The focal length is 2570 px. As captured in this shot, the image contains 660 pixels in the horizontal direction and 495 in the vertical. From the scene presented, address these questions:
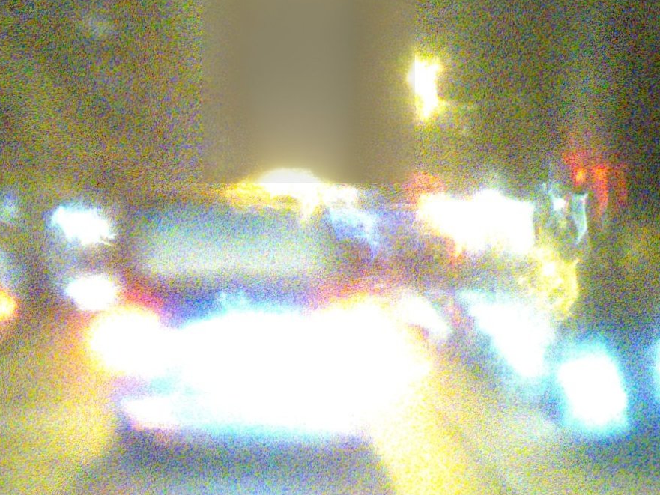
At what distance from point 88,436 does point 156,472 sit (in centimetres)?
53

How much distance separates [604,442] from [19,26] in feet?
160

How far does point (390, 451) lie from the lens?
17829 mm

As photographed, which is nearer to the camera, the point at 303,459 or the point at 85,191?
the point at 303,459

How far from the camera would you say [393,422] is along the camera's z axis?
17.8 meters

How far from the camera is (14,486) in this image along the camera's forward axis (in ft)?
54.7

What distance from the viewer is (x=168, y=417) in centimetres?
1756

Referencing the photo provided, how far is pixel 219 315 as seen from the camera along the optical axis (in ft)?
58.0

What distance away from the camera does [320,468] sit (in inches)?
708

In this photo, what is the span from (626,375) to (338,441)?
2.22 metres

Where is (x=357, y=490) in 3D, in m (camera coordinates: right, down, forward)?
(0.19, 1.65, 17.55)

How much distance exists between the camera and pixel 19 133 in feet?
224

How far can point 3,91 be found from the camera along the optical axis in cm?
6793

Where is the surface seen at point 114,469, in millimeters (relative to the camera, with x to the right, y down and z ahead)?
(-1510, 1552, 18014)

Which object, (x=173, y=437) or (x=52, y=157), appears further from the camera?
(x=52, y=157)

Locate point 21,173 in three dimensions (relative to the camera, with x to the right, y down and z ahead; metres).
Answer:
(-8.24, -1.96, 68.40)

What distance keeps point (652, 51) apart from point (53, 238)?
17.3 m

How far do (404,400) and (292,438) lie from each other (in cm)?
82

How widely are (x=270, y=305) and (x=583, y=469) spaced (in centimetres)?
260

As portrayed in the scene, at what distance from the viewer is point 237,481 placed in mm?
17611

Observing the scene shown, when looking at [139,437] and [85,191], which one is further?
[85,191]
